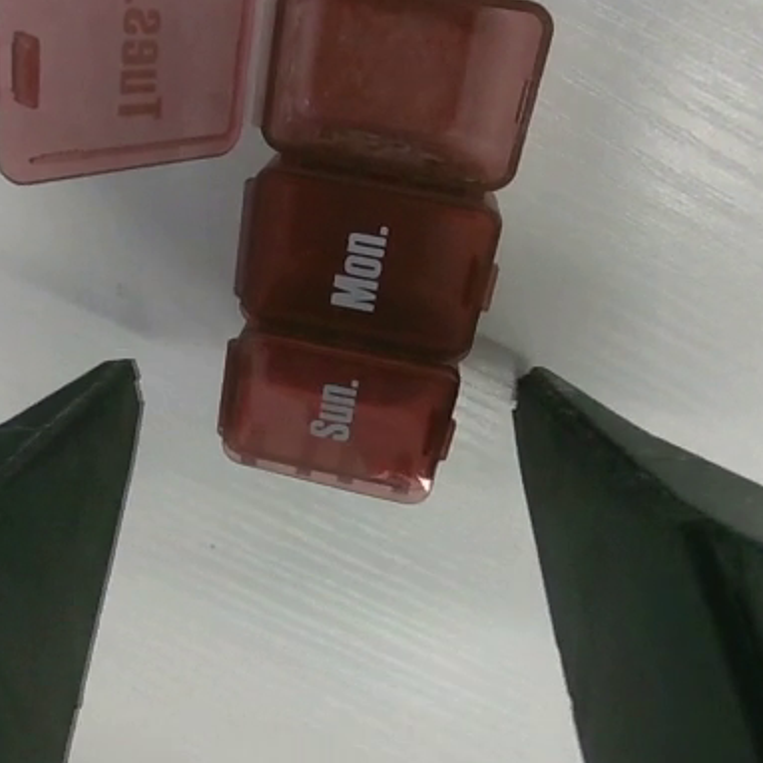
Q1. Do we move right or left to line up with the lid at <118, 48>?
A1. Left.

